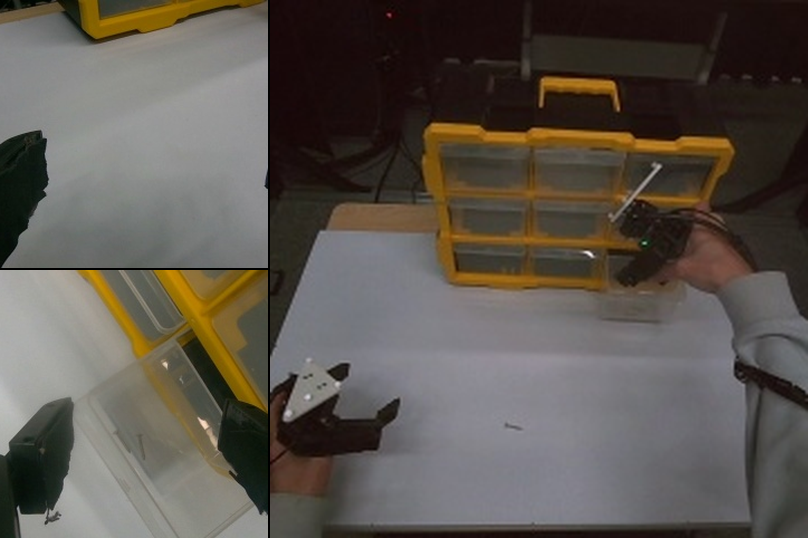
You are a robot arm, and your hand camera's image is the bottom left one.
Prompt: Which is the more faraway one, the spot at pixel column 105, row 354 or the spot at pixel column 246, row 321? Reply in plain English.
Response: That's the spot at pixel column 105, row 354.

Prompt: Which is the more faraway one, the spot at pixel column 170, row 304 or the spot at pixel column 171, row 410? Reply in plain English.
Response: That's the spot at pixel column 171, row 410.

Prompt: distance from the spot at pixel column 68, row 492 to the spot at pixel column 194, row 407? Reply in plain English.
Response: roughly 14.8 centimeters

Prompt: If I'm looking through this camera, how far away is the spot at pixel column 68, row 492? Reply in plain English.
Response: Estimated at 23.6 centimeters.

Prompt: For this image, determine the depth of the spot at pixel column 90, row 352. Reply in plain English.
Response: 24.5 centimeters or so.

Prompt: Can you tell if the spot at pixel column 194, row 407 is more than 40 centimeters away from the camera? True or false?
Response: false

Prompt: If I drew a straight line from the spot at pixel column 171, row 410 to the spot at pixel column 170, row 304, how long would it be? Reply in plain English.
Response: Roughly 12.6 centimeters in a straight line.

